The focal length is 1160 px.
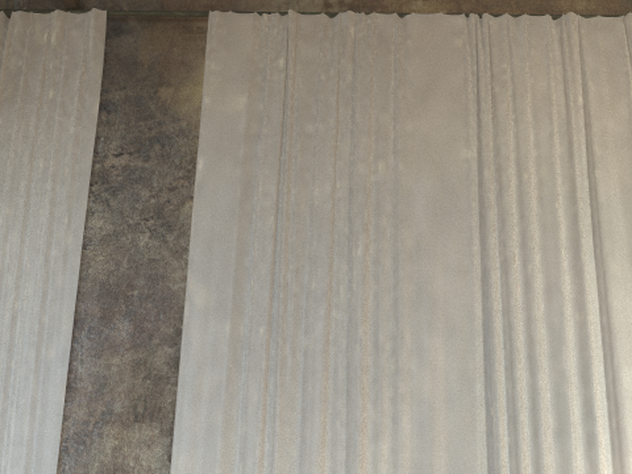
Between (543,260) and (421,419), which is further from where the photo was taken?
(543,260)

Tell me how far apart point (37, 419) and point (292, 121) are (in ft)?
11.7

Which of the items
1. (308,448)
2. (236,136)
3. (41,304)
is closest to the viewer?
(308,448)

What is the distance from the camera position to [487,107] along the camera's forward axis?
10.8m

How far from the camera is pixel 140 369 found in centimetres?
972

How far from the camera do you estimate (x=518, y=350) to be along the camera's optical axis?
9581 mm

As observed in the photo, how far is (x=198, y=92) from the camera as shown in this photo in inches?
439

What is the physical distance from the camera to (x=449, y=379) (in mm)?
9488

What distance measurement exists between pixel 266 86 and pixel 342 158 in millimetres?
1048

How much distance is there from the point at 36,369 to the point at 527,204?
447 centimetres

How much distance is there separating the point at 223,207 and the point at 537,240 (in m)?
2.78

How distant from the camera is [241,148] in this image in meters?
10.6

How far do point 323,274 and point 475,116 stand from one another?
2.18m

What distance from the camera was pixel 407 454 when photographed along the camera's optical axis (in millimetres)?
9150

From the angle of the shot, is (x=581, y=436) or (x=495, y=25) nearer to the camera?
(x=581, y=436)

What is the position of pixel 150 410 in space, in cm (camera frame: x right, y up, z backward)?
(-138, -144, -954)

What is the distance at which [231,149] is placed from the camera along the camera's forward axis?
10.6 m

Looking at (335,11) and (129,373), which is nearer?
(129,373)

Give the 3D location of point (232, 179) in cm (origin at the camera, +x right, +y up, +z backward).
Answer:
(-75, 50, -1045)

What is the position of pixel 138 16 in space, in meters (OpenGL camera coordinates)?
(-1.73, 2.14, -11.61)

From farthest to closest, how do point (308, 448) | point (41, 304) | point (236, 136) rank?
point (236, 136)
point (41, 304)
point (308, 448)

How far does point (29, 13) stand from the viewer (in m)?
11.4

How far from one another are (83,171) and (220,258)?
1553 millimetres
